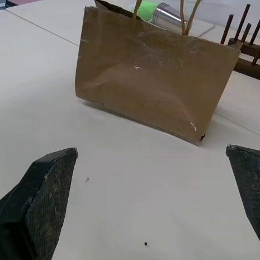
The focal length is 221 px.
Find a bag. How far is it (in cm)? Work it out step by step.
Position in the image: (153, 90)
Endpoints: (78, 54), (220, 97)
Apparent span = √((220 − 78)² + (97 − 54)²) = 148 px
True span ≈ 19.1 cm
Distance = focal length × true span / apparent span = 221 × 19.1 / 148 = 28.5 cm
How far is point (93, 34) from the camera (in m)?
0.28
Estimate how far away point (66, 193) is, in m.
0.09
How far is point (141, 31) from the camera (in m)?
0.26
